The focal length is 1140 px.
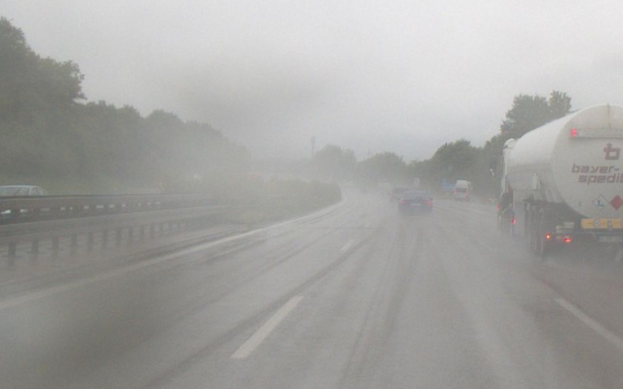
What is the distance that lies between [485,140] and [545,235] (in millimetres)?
2224

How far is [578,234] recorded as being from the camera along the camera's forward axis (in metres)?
22.8

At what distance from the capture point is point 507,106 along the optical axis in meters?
23.0

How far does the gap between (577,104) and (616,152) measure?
1233mm

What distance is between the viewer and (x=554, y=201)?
22856 mm

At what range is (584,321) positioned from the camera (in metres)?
22.7

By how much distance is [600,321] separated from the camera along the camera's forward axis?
22.7 meters

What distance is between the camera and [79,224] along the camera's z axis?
85.9 ft

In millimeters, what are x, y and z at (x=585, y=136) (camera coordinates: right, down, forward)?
(5514, -1119, 22536)

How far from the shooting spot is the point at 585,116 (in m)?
22.6

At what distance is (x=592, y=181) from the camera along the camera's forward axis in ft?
74.5

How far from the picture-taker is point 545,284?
22.8 meters

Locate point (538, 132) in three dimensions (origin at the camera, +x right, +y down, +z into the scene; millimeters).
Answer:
(4617, -1202, 22880)

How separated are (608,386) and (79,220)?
12246 mm

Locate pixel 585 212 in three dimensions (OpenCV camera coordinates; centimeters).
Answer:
(559, 35, 2284)

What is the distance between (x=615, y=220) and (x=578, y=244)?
3.59ft
